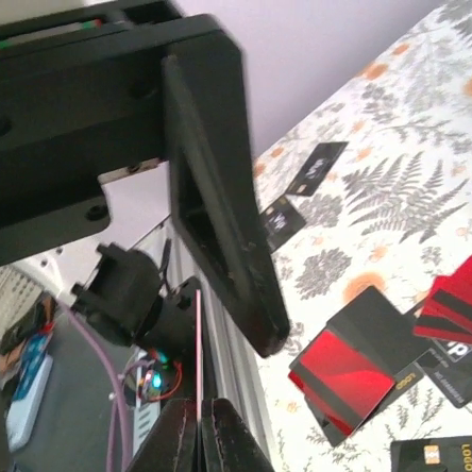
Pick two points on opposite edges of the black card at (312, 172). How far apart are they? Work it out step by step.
True size ≈ 8.3 cm
Edge pixels: (297, 195), (333, 142)
Apparent size = √((333 - 297)² + (195 - 142)²) = 64 px
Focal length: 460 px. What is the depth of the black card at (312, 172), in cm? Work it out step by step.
Depth = focal length × true size / apparent size = 460 × 8.3 / 64 = 59.7 cm
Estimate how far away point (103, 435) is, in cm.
53.7
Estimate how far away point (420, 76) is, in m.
0.528
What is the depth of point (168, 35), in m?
0.119
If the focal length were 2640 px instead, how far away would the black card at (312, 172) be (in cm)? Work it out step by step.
Depth = focal length × true size / apparent size = 2640 × 8.3 / 64 = 342.4 cm
